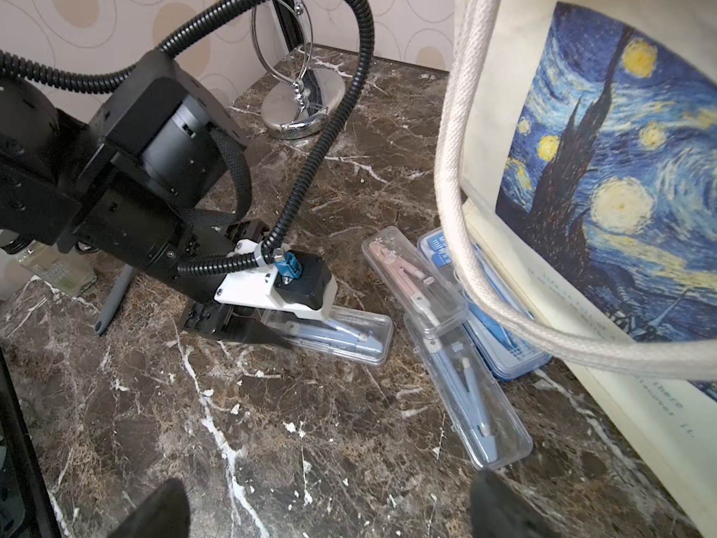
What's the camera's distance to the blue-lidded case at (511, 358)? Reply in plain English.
The blue-lidded case at (511, 358) sits 286 mm from the camera.
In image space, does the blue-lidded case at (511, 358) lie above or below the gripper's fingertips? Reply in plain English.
The blue-lidded case at (511, 358) appears above the gripper's fingertips in the photo.
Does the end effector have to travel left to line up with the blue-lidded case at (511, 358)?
no
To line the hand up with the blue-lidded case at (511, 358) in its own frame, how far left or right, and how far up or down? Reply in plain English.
Aligning the claw with the blue-lidded case at (511, 358) in the gripper frame takes 149 mm right and 85 mm down.
